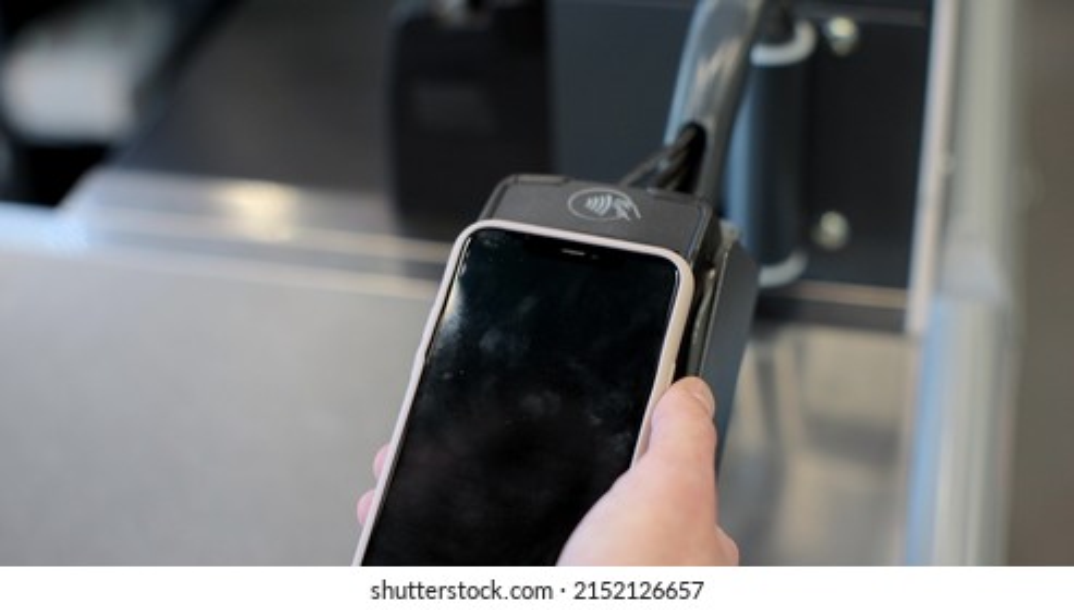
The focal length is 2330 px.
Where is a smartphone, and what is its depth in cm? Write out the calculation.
Pixel: (526, 395)
Endpoints: (417, 565), (626, 242)
Span in the image = sqrt((626 - 417)^2 + (565 - 242)^2) = 385 px
Real span ≈ 12.2 cm
Depth = focal length * real span / span in the image = 2330 * 12.2 / 385 = 73.8 cm
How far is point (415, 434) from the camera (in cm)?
73.9
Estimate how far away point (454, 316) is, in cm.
75.6
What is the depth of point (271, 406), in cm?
105.8
